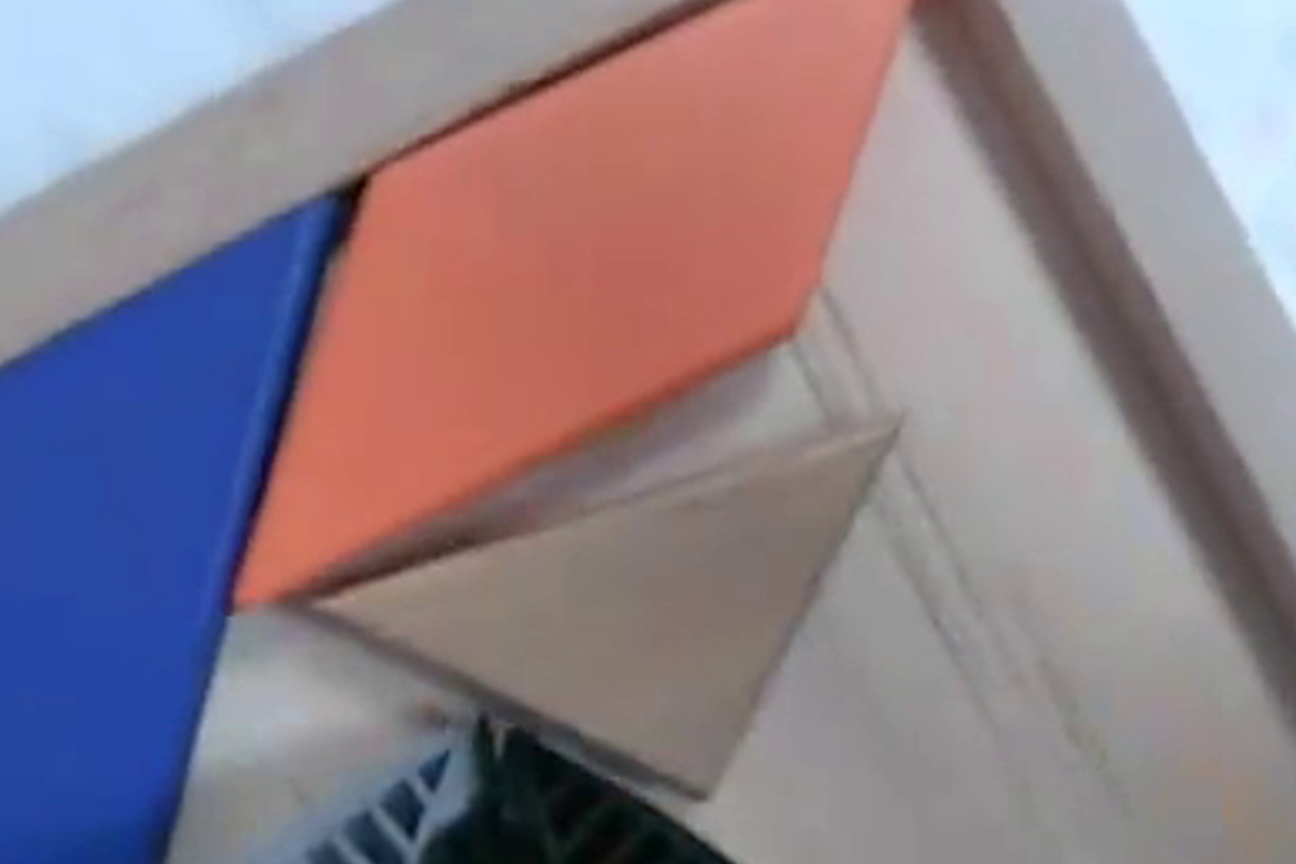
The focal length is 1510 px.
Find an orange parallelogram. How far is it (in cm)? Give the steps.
Position in the image: (581, 242)
Opposite edges: (507, 103), (663, 399)
Apparent size = √((663 − 507)² + (399 − 103)²) = 335 px
Real size ≈ 2.6 cm
Depth = focal length × real size / apparent size = 1510 × 2.6 / 335 = 11.7 cm
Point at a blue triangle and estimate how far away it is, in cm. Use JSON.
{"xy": [11, 607], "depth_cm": 11.6}
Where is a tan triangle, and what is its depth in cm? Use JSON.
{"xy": [611, 594], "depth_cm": 12.0}
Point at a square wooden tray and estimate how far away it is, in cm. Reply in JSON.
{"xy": [1183, 306], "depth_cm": 12.5}
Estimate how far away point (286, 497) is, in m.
0.12
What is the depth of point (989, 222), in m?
0.12
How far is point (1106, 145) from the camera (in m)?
0.12
